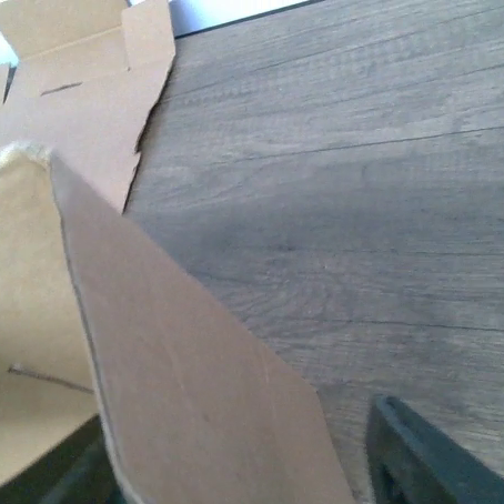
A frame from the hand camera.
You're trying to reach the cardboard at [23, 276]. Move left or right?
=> Left.
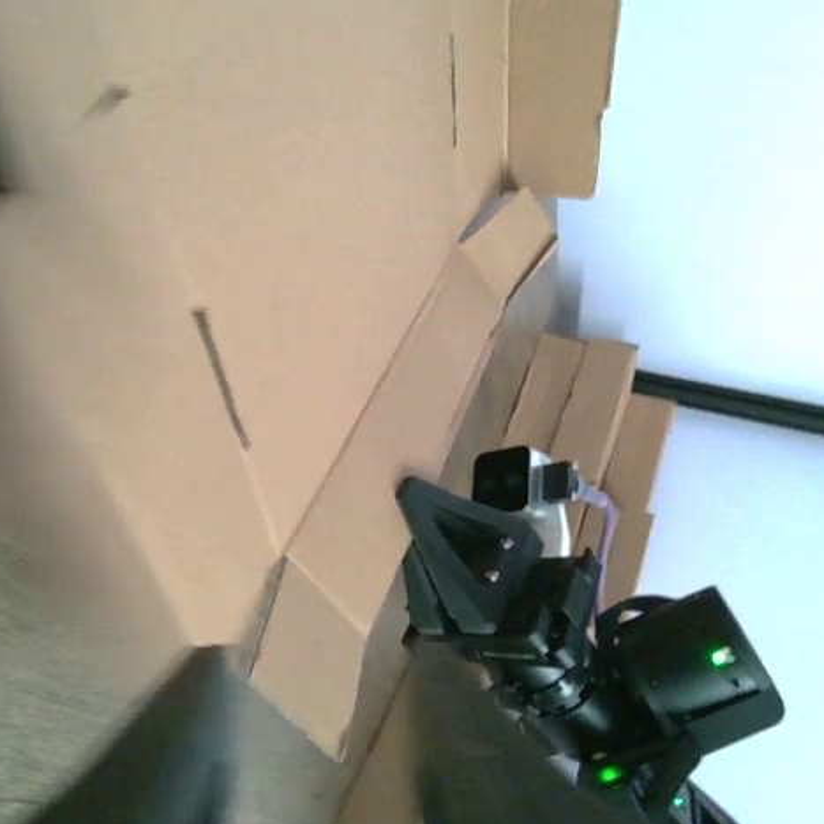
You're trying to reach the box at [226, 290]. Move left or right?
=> Left.
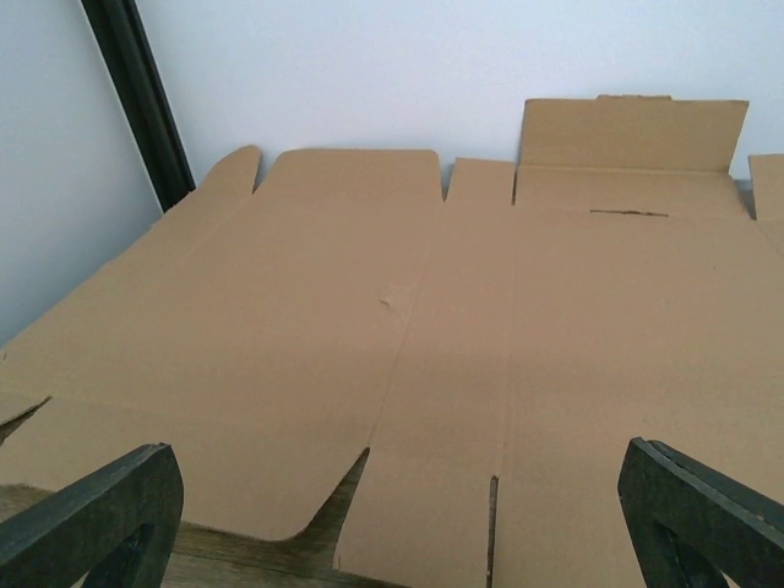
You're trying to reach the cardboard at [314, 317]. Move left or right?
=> Left.
